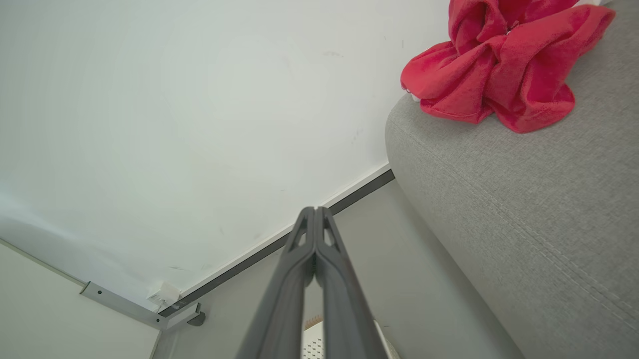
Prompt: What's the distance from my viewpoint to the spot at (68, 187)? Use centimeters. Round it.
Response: Depth: 71 cm.

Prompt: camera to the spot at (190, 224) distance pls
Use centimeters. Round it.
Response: The camera is 84 cm from the spot at (190, 224).

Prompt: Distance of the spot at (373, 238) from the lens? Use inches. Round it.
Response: The depth is 28 in.

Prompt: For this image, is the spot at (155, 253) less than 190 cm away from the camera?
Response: yes

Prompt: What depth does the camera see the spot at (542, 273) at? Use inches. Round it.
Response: Close to 7 in.

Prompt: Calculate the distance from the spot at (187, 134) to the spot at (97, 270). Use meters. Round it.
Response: Looks like 0.72 m.

